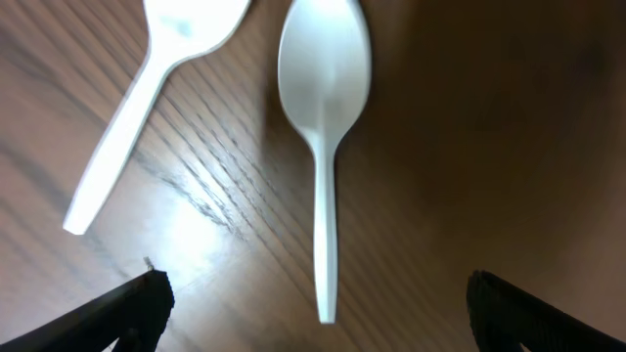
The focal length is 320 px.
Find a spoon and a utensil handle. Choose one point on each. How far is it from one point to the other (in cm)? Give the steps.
Spoon: at (325, 62), depth: about 13.2 cm
Utensil handle: at (113, 148), depth: about 14.5 cm
Offset across the image: about 10.3 cm
Depth offset = 14.5 - 13.2 = 1.3 cm
Straight-line distance = sqrt(offset across the image^2 + depth offset^2) = sqrt(10.3^2 + 1.3^2) = 10.4 cm
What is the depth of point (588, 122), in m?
0.152
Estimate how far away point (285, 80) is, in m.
0.136
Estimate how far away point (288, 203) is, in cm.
15.8
